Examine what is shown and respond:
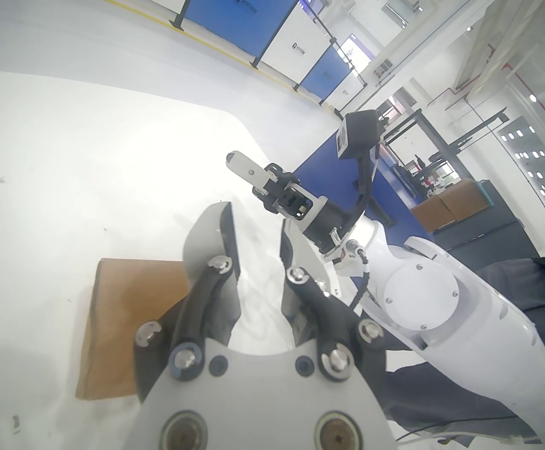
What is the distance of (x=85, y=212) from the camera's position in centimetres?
21.4

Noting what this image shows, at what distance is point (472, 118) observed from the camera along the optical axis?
4981mm

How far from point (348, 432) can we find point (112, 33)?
2.59m

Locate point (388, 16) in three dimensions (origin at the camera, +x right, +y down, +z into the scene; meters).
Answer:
(2.907, -4.870, 4.316)

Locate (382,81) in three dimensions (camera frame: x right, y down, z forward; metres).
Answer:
(2.812, -3.406, 4.653)

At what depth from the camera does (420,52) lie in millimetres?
3972

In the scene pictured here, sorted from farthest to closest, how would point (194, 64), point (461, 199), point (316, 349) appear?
point (194, 64)
point (461, 199)
point (316, 349)

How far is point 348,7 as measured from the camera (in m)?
4.52

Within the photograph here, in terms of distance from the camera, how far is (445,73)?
191.48 inches

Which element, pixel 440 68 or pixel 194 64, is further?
pixel 440 68

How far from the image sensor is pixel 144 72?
1.56 m

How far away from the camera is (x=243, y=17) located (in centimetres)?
250.8

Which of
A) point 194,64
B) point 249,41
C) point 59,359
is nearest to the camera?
point 59,359

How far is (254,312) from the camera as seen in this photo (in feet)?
0.92

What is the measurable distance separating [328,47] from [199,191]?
4.59 meters

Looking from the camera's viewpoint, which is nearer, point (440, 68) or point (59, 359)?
point (59, 359)

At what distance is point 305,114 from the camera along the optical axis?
146.42 inches

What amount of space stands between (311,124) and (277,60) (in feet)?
3.92

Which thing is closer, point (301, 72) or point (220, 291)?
point (220, 291)

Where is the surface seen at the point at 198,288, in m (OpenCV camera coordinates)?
(-0.027, 0.026, 0.082)

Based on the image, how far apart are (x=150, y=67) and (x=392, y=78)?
5.17 m

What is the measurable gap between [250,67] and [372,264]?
12.719 ft

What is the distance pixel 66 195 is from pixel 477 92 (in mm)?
8308
